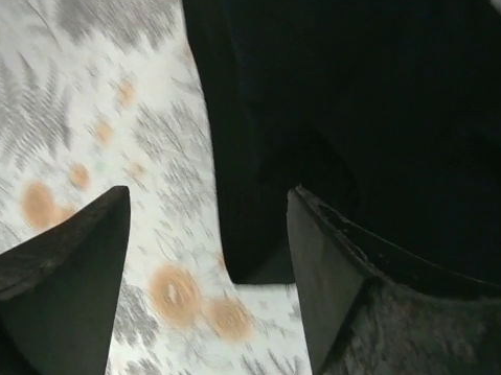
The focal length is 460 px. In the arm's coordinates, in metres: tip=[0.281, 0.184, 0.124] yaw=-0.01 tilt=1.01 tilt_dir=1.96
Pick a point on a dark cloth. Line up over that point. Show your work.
Dark cloth: pixel (389, 101)
Going straight down, the gripper lands at: (323, 175)
Error right in the picture ≈ 0.041 m
Error up in the picture ≈ 0.035 m
Picture right, in the arm's axes = (cos(yaw), sin(yaw)) = (cos(-0.01), sin(-0.01)) = (1.000, -0.010)
Picture up, in the arm's axes = (-sin(yaw), cos(yaw)) = (0.010, 1.000)
Move = error right · picture right + error up · picture up = 0.041 · (1.000, -0.010) + 0.035 · (0.010, 1.000) = (0.041, 0.035) m
New position = tip + move = (0.281, 0.184) + (0.041, 0.035) = (0.322, 0.219) m
Distance to move = √(0.041² + 0.035²) = 0.054 m
Already lined up (within 0.02 m)? 0.054 ≥ 0.02, so no
